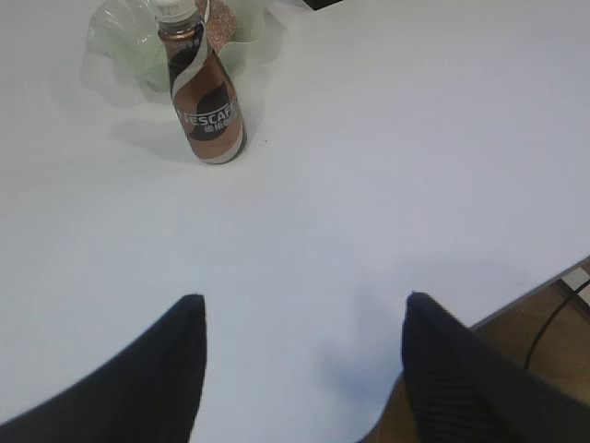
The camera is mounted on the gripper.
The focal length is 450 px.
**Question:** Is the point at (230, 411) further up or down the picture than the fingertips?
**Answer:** down

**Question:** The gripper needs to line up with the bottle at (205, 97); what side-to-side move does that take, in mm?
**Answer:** 82 millimetres left

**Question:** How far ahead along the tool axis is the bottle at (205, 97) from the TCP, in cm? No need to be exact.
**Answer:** 29 centimetres

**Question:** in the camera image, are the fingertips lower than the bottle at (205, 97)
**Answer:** yes

